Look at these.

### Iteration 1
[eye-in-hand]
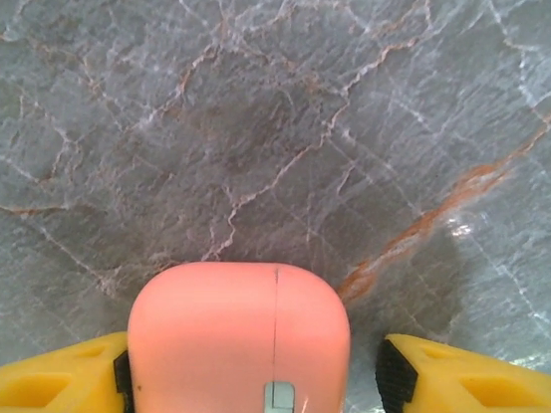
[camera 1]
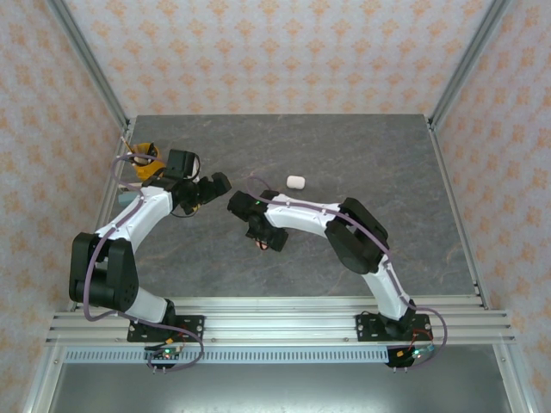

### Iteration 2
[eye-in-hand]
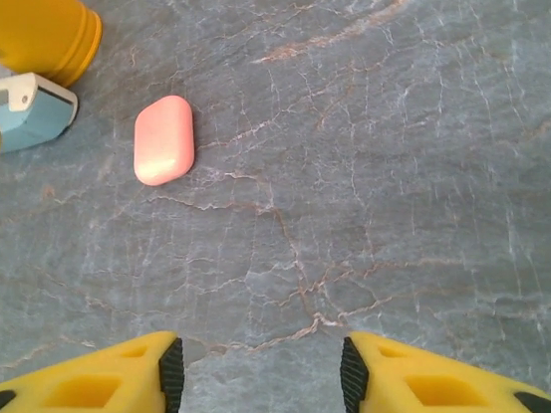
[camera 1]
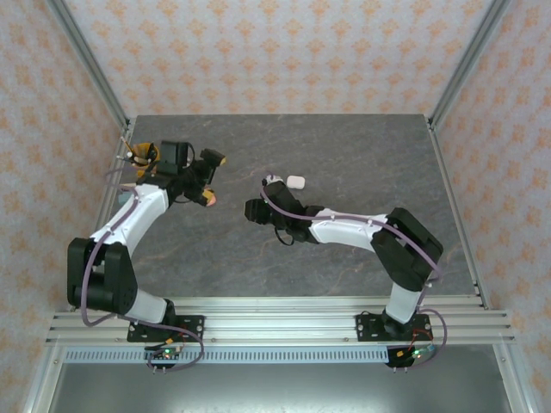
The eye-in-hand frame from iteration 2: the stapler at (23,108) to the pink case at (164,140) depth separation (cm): 6.6
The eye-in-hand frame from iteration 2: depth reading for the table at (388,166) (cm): 19.1
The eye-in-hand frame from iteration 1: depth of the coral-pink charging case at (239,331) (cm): 7.2
